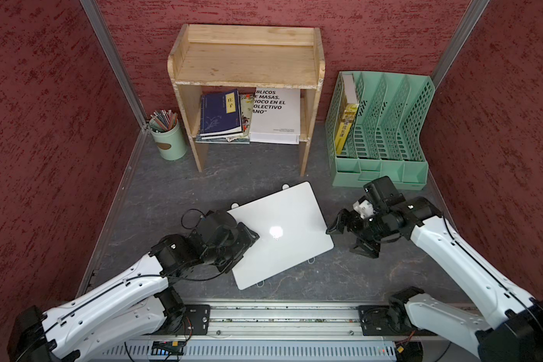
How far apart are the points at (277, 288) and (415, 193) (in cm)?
60.2
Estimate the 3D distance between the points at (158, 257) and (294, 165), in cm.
65.7
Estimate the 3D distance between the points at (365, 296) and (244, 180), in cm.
53.6
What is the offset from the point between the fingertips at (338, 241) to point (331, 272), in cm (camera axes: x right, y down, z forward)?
-0.3, 11.6, 6.8
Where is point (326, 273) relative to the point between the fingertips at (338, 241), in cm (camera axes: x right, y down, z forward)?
-1.6, 11.9, 6.7
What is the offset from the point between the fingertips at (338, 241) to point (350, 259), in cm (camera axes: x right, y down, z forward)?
6.3, 8.5, 9.2
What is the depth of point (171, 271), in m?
0.509
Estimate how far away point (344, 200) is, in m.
0.992
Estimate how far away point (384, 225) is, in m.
0.639
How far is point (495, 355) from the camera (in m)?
0.422
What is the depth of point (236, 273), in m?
0.768
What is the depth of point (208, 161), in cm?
110.2
